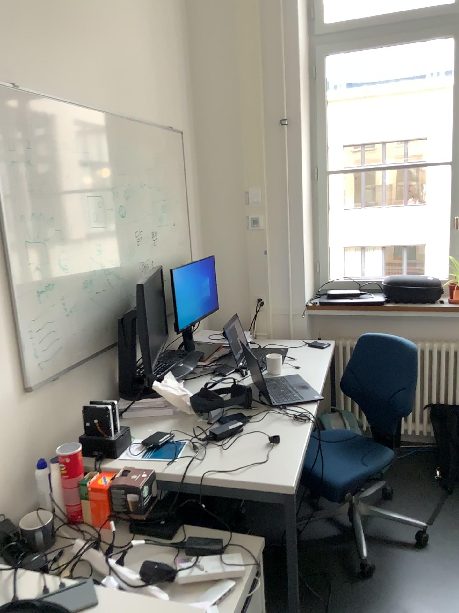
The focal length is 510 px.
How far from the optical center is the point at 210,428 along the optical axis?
6.34 ft

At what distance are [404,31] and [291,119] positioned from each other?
84cm

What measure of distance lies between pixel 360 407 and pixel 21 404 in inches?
64.9

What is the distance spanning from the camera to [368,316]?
320 cm

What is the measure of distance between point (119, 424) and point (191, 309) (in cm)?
122

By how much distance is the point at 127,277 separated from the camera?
2.37 m

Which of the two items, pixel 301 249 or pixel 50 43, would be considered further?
pixel 301 249

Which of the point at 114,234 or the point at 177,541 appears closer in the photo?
the point at 177,541

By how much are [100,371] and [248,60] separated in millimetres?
2033

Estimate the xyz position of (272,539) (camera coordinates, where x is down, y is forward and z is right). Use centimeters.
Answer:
(116, 247, 21)

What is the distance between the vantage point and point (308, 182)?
10.5 feet

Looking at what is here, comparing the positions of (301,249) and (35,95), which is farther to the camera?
(301,249)

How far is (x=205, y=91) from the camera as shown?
3.13 m

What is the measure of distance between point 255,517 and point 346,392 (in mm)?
785

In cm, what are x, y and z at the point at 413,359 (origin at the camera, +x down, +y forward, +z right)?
(29, 244, 89)

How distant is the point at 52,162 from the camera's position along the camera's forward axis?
72.5 inches

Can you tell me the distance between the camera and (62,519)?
5.46 feet

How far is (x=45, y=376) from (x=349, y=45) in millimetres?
2608

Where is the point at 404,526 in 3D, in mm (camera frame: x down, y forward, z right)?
(1058, 2367, 819)

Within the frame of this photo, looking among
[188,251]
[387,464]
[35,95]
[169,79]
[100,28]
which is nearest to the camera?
[35,95]

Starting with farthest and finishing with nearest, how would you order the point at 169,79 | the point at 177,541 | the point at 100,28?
the point at 169,79 → the point at 100,28 → the point at 177,541

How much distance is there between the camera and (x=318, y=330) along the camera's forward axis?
3318 mm

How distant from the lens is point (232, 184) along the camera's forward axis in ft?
10.4
